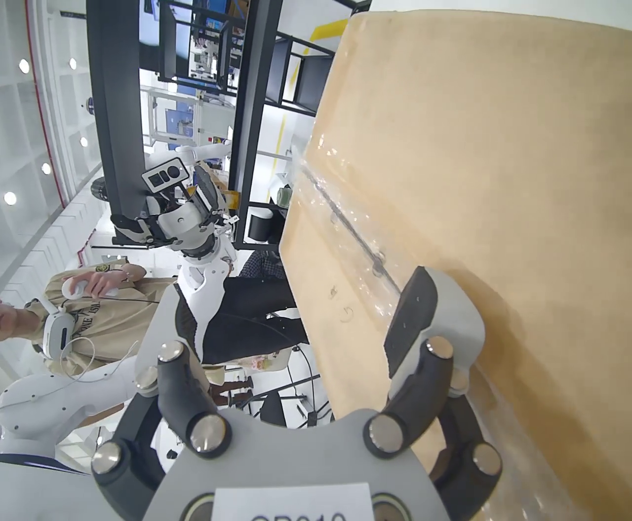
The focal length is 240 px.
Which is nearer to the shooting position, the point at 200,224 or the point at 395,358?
the point at 395,358

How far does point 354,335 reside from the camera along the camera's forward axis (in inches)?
6.45

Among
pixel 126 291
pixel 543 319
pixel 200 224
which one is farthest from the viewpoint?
pixel 126 291

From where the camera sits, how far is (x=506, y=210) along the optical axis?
80 mm

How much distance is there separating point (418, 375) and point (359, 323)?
0.094 metres

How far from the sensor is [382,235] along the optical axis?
5.32 inches

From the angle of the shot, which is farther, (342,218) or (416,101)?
(342,218)

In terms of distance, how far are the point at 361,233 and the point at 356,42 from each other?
14.2 centimetres

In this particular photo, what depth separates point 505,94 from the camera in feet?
0.255

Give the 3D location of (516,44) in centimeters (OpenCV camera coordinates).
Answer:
(7.3, -7.7, 7.3)

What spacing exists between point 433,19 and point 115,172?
69.1 cm

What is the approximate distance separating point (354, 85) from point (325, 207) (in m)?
0.090

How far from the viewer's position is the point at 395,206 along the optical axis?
0.420 feet

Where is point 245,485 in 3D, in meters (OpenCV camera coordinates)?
(-0.015, 0.053, 0.054)

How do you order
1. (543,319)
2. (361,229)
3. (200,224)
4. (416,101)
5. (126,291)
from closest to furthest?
(543,319) < (416,101) < (361,229) < (200,224) < (126,291)

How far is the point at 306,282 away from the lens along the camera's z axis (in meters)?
0.234

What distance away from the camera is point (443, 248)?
103mm

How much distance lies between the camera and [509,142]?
0.077 meters

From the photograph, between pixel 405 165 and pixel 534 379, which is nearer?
pixel 534 379

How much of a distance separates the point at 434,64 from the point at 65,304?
110.7cm

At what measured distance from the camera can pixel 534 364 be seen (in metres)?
0.072

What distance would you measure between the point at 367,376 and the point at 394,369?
8.1 cm

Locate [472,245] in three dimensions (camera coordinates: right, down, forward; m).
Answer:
(0.063, -0.006, 0.091)
